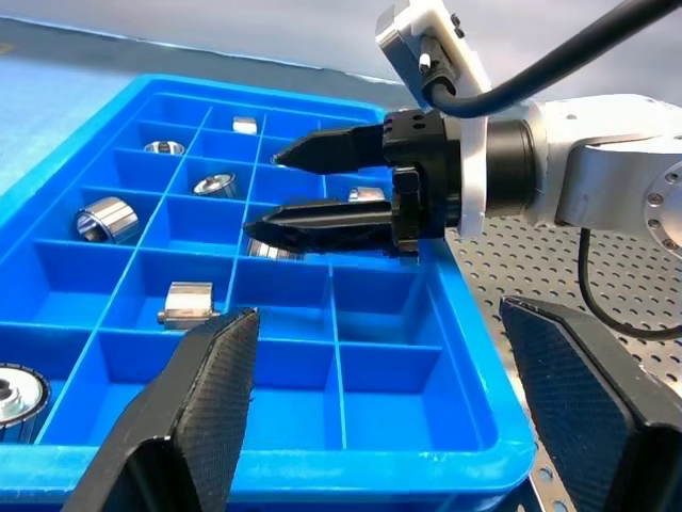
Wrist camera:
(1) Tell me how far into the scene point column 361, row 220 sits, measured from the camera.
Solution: 207 mm
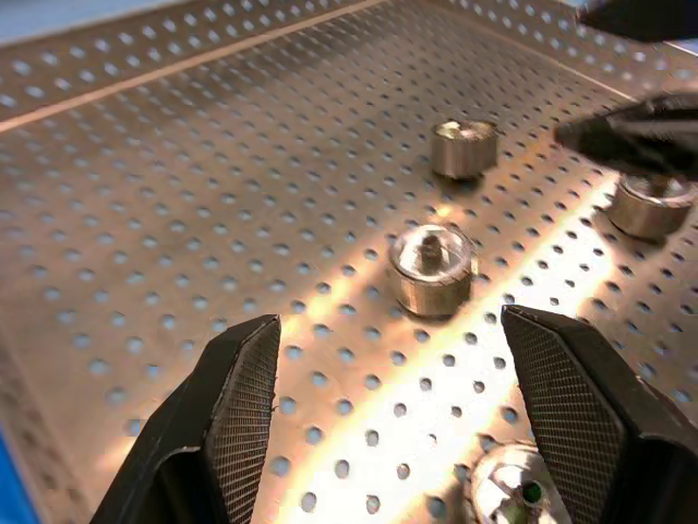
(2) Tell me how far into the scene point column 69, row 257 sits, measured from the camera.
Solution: 250 mm
